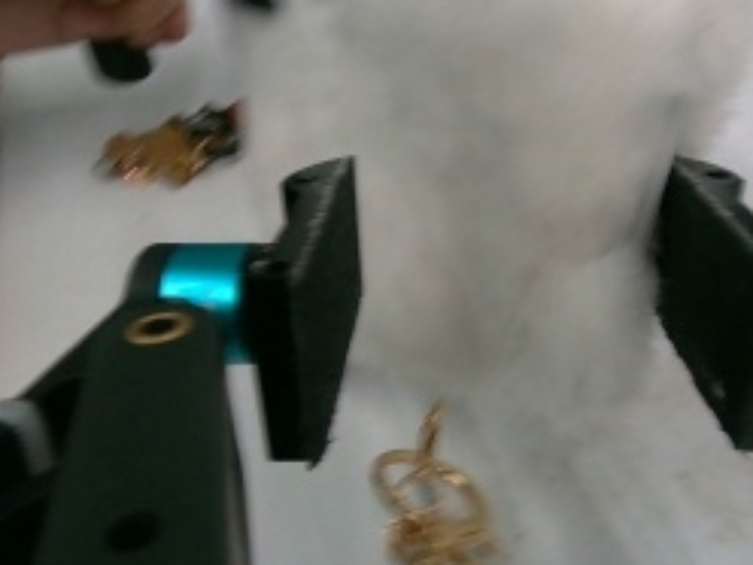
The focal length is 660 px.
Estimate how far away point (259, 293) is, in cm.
7.8
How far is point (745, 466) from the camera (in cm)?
14.3
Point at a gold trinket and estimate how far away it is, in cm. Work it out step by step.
Position in the image: (426, 520)
Edge pixels: (389, 526), (484, 503)
Apparent size = √((484 - 389)² + (526 - 503)²) = 98 px
Actual size ≈ 2.2 cm
Distance from the camera = focal length · actual size / apparent size = 660 · 2.2 / 98 = 14.8 cm
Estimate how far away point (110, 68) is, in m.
0.28
